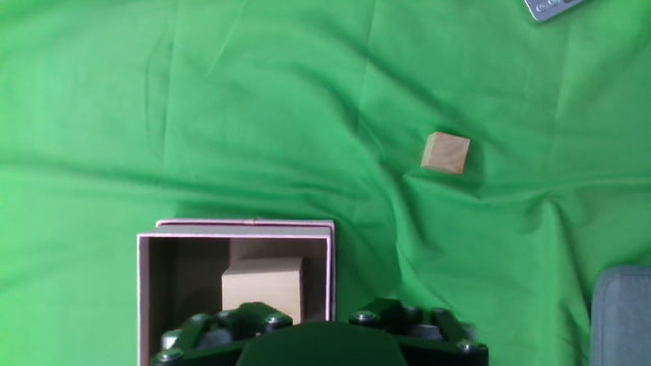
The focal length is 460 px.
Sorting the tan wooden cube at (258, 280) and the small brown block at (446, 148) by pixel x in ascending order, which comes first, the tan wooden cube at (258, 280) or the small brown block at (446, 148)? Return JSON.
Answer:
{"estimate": "the tan wooden cube"}
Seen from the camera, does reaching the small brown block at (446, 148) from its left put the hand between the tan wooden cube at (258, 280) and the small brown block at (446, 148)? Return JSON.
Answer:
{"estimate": "yes"}
